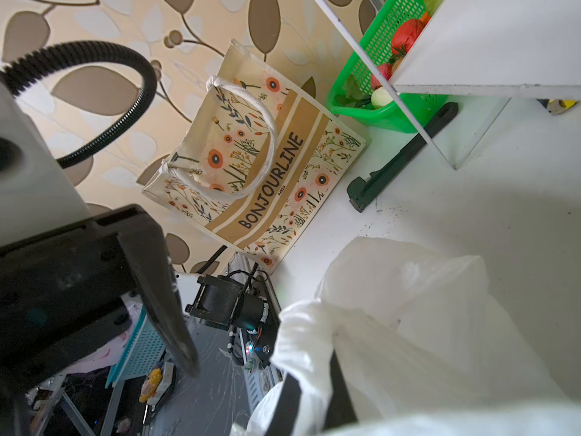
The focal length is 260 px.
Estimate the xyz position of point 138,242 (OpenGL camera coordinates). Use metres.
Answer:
(-0.082, -0.012, -0.148)

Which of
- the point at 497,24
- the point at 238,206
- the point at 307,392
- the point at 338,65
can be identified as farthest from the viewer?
the point at 338,65

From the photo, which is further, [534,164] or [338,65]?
[338,65]

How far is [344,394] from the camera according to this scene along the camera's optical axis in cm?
7.1

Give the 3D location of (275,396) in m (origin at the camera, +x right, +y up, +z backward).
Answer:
(-0.013, -0.164, -0.259)

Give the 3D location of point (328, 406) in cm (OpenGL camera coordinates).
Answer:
(1.0, -4.6, -6.8)

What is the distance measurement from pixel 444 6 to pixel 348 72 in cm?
31.9

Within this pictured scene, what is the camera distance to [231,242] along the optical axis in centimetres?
57.3

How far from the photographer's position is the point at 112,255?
15.5 centimetres

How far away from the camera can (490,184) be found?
0.291 m

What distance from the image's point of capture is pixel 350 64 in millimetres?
545

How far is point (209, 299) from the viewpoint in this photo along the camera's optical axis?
1.529 feet

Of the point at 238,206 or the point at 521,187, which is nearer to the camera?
the point at 521,187

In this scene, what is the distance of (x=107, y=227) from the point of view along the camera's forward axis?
0.508 feet

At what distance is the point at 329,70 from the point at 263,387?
0.738 m

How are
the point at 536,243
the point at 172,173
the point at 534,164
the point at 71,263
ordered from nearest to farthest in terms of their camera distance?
the point at 71,263 < the point at 536,243 < the point at 534,164 < the point at 172,173

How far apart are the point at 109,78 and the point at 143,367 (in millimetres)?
805

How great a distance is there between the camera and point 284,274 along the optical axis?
0.568 meters

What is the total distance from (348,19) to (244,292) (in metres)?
0.722

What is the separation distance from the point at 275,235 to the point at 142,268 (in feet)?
1.402

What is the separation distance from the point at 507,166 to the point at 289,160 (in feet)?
1.127

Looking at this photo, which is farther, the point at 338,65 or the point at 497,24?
the point at 338,65

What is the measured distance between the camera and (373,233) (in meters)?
0.409
